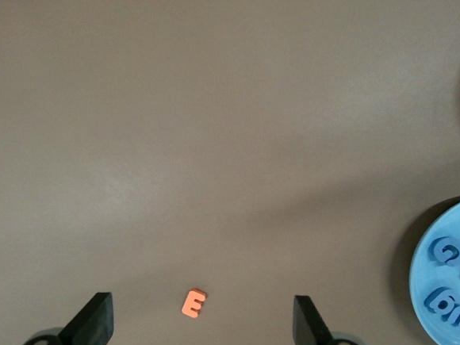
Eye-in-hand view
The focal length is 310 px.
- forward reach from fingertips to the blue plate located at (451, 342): 0.172 meters
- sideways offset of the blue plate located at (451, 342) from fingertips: 0.269 meters to the right
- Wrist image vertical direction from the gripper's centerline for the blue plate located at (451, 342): down
